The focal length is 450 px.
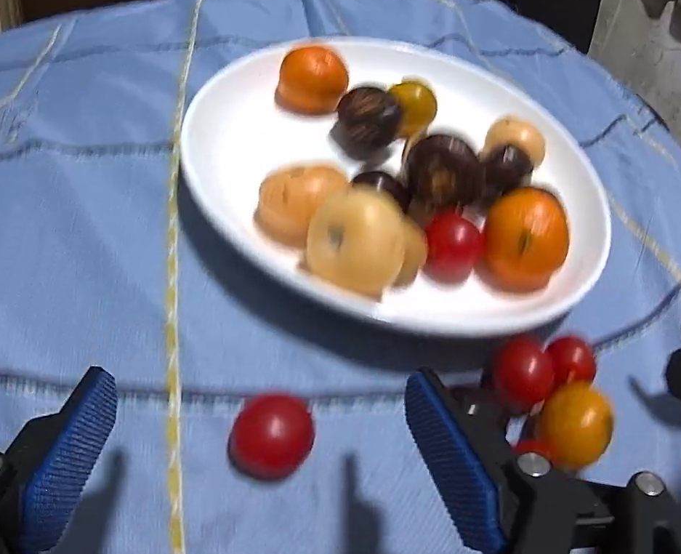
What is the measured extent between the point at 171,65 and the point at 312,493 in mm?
336

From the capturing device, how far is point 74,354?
167 mm

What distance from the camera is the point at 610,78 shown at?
0.439 metres

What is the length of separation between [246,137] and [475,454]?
22.9 centimetres

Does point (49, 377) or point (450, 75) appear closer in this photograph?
point (49, 377)

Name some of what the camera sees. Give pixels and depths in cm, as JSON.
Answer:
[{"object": "lone red tomato", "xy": [271, 436], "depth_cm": 14.2}]

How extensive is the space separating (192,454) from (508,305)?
0.158m

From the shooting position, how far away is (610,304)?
238 millimetres

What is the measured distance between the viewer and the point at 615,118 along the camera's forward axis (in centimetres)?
35.0

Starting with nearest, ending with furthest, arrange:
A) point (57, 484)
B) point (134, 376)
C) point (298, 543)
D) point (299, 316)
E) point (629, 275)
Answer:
point (57, 484)
point (298, 543)
point (134, 376)
point (299, 316)
point (629, 275)

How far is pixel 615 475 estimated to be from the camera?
0.174 m

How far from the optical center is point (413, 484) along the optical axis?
0.534 feet

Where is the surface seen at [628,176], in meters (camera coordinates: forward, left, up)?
(0.308, -0.242, 0.077)

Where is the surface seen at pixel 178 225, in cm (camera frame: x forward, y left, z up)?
(22.0, 8.4, 2.7)

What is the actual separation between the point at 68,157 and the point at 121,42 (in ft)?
0.620

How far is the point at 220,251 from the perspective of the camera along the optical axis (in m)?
0.214

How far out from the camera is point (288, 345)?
189 mm

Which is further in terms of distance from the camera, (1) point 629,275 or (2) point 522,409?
(1) point 629,275
